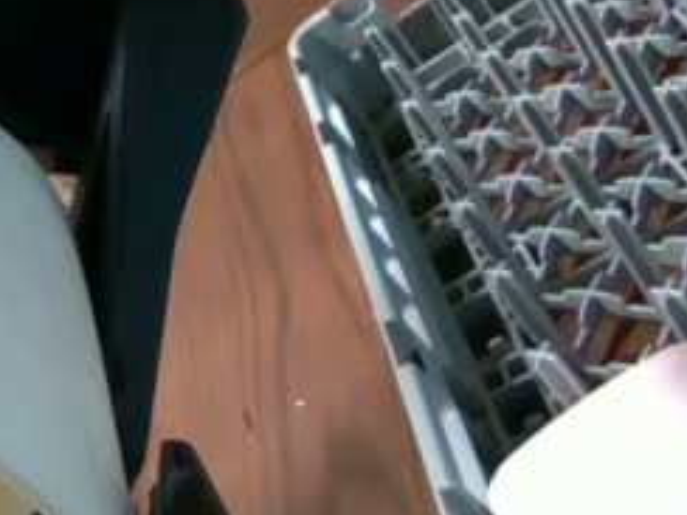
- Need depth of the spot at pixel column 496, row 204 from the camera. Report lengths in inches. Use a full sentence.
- From where the picture was taken, the spot at pixel column 496, row 204 is about 23.5 in away.
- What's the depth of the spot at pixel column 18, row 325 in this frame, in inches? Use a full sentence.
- The estimated depth of the spot at pixel column 18, row 325 from the camera is 3.1 in.
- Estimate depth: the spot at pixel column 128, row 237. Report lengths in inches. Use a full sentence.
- Measured from the camera, the spot at pixel column 128, row 237 is 4.8 in away.
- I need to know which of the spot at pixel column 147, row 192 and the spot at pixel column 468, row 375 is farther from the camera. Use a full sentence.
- In this photo, of the spot at pixel column 147, row 192 and the spot at pixel column 468, row 375, the more distant one is the spot at pixel column 468, row 375.
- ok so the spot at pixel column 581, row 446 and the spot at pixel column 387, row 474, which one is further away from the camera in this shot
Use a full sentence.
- Of the spot at pixel column 581, row 446 and the spot at pixel column 387, row 474, the one farther from the camera is the spot at pixel column 387, row 474.
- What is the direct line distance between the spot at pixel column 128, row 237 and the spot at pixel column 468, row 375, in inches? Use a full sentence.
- In the real scene, the spot at pixel column 128, row 237 and the spot at pixel column 468, row 375 are separated by 15.5 in, point to point.
